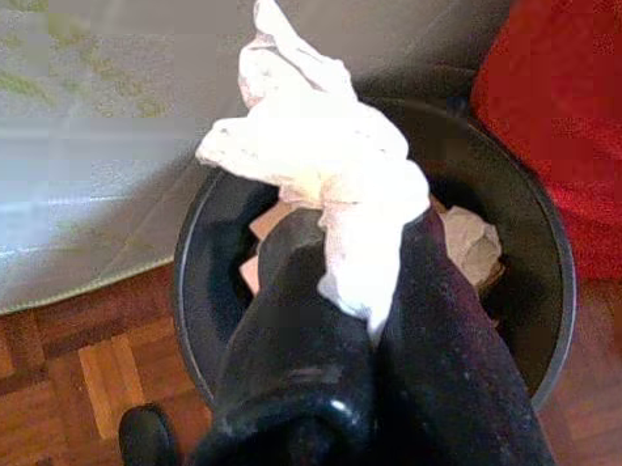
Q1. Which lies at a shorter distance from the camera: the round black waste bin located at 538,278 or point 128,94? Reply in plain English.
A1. Point 128,94.

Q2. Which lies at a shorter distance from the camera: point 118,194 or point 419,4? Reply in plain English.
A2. Point 419,4.

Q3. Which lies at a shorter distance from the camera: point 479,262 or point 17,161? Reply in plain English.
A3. Point 17,161.

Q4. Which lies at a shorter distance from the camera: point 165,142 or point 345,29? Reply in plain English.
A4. Point 345,29.

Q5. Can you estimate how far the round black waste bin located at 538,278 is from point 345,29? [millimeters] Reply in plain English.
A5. Approximately 221 millimeters.

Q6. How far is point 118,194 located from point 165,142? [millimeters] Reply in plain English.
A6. Roughly 86 millimeters in a straight line.

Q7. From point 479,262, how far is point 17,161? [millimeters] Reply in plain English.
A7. Just about 349 millimeters.

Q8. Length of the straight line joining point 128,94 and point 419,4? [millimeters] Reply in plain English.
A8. ~187 millimeters

